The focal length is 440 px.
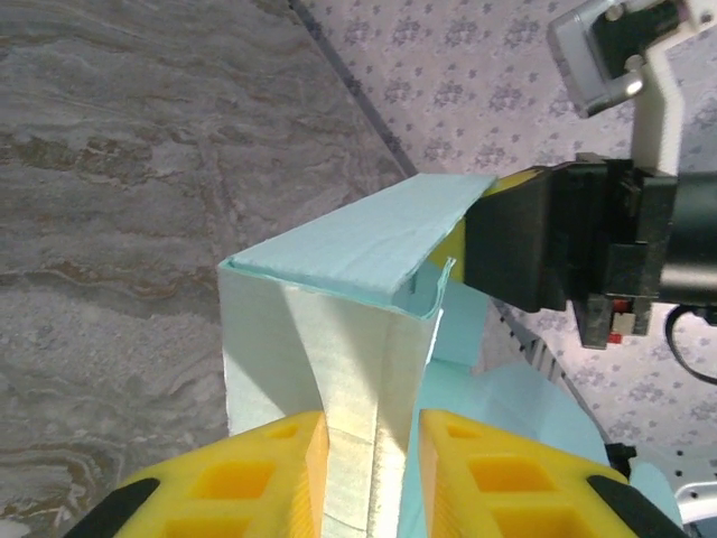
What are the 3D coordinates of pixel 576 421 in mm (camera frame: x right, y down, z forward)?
(119, 85, 245)

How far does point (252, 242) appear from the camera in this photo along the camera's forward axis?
1.353ft

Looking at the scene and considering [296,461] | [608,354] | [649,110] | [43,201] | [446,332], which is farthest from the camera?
[608,354]

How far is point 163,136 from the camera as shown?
1.289 ft

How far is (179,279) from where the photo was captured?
0.345m

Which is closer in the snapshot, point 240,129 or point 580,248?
point 580,248

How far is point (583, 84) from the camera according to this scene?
16.6 centimetres

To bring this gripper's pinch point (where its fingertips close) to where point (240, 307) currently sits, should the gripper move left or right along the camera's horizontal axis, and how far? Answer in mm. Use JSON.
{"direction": "left", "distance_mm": 27}

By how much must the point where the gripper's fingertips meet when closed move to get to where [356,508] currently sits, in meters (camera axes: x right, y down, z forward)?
(-0.003, 0.018, 0.004)

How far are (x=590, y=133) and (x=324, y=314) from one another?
2.123 feet

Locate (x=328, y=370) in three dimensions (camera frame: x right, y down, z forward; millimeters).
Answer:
(-7, 20, 88)

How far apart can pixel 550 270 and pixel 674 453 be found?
338 mm

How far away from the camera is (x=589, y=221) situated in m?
0.176

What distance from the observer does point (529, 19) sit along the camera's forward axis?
59.1 cm

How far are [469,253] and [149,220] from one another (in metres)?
0.268

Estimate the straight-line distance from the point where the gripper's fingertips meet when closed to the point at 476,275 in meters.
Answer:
0.120

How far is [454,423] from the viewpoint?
8.1 cm

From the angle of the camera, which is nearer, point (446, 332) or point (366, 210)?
point (366, 210)

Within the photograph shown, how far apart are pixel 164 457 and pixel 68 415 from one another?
6.3 centimetres

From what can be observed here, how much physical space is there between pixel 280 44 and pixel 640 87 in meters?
0.540

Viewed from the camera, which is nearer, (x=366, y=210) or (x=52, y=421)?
(x=366, y=210)

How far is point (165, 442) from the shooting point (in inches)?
11.33

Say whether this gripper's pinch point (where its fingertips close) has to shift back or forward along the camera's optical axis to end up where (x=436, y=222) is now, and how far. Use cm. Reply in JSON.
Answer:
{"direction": "forward", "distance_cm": 3.2}

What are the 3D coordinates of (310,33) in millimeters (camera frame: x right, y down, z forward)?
(-87, -387, 714)

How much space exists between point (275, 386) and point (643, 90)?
16.7 cm

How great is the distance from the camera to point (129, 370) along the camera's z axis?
0.292m

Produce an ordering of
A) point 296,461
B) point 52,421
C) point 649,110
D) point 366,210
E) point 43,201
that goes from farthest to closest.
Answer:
point 43,201 > point 52,421 > point 649,110 > point 366,210 > point 296,461
